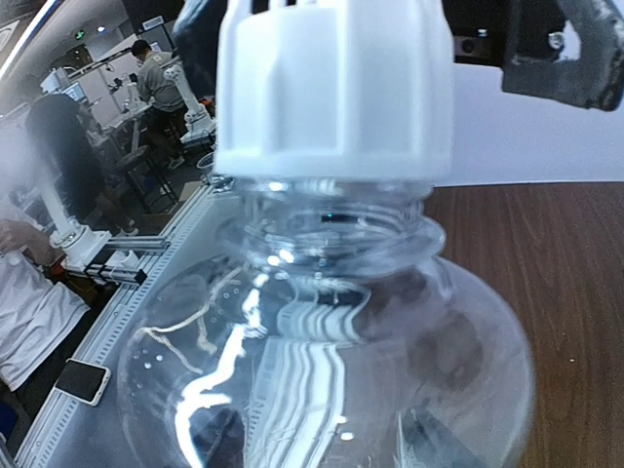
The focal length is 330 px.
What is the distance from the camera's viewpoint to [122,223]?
2551 mm

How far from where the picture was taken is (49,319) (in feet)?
2.233

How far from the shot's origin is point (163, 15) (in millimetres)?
597

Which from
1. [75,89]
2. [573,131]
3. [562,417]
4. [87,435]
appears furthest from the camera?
[75,89]

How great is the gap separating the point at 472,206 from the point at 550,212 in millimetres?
145

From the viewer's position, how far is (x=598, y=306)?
322mm

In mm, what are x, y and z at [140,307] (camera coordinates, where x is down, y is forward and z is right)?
(155, 605, -362)

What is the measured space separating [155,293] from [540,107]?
84.0cm

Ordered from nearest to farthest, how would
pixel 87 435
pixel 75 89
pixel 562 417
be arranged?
pixel 562 417
pixel 87 435
pixel 75 89

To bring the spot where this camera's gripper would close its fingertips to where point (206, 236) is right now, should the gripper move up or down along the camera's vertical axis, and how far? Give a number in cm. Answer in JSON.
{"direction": "up", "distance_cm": 4.5}

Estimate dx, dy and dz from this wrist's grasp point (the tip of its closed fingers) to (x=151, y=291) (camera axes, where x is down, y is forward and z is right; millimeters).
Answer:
(70, 546, -353)

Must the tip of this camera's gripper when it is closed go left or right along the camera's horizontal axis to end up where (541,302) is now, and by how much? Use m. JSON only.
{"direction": "right", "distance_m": 0.298}

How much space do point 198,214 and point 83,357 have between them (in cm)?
45.0

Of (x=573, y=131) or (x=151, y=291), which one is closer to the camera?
(x=573, y=131)

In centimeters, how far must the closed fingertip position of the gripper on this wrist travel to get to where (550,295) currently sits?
41.8

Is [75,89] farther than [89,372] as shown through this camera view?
Yes

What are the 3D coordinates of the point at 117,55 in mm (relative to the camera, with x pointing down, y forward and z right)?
(-1952, 2831, -2198)

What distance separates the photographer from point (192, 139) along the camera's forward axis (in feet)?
4.068

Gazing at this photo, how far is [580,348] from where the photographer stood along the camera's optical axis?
296 millimetres

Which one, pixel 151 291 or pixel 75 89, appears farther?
pixel 75 89

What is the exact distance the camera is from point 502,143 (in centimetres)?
55.9

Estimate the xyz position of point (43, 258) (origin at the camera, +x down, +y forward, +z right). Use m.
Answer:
(0.082, 0.780, -0.847)

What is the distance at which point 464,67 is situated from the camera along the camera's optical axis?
49.2 centimetres

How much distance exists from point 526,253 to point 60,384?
884 millimetres

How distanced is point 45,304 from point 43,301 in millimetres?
14

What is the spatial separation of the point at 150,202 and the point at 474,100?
2.771 m

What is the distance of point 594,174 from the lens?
1.694ft
